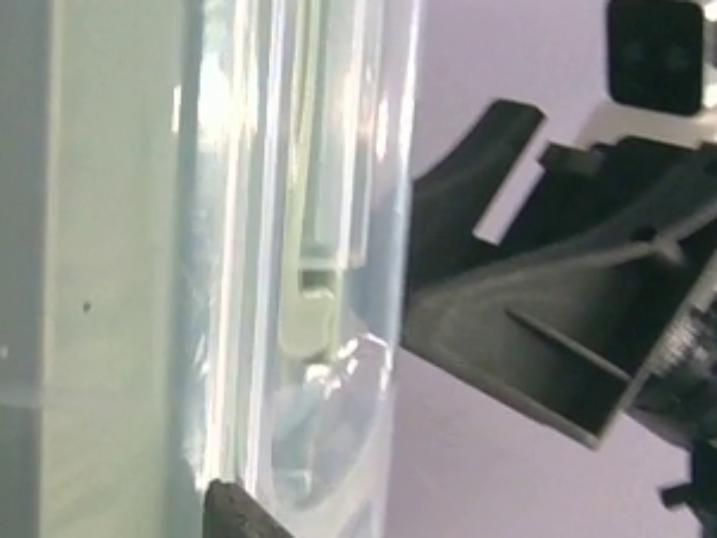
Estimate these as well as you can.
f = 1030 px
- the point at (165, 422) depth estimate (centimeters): 15.0
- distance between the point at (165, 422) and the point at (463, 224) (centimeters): 26.2
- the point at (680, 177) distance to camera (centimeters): 35.4
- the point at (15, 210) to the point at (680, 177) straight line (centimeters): 26.1
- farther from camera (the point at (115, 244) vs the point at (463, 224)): point at (463, 224)
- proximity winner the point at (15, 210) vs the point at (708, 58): point at (15, 210)
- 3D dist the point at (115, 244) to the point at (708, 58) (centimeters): 29.1
